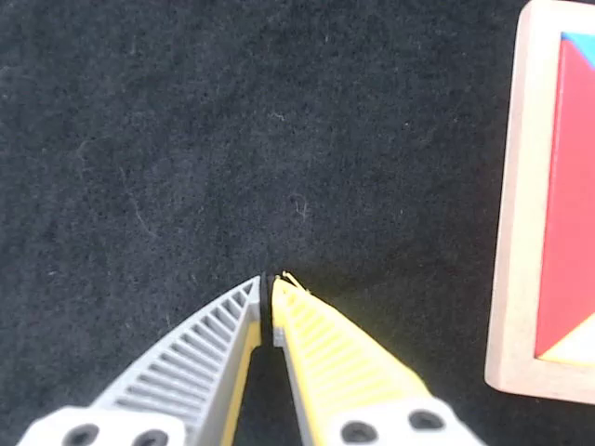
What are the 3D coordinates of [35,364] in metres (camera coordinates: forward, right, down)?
(0.132, -0.078, 0.046)

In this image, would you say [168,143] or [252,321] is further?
[168,143]

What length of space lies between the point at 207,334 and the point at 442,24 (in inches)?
4.74

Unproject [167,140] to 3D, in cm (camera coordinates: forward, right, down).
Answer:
(13.6, -3.8, -2.5)

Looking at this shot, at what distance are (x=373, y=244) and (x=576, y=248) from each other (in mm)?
60

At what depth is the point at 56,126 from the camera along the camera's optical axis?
0.14 meters

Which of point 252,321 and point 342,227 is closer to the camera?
point 252,321

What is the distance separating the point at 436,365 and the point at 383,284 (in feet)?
0.10

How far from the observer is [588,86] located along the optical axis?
0.430ft

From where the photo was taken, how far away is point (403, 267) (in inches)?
5.30

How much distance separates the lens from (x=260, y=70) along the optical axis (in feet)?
0.45

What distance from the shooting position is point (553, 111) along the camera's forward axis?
0.13 m

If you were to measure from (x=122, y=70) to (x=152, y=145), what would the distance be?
0.03m

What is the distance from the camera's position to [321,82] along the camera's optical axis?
0.14m

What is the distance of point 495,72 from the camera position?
0.14 metres

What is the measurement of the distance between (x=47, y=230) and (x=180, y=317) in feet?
0.17

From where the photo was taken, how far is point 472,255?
13.5 cm

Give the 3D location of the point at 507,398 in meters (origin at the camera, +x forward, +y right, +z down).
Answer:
(0.133, 0.069, 0.057)

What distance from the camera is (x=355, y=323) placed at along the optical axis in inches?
5.26

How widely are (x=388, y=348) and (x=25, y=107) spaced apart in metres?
0.14

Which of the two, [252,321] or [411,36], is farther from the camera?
[411,36]
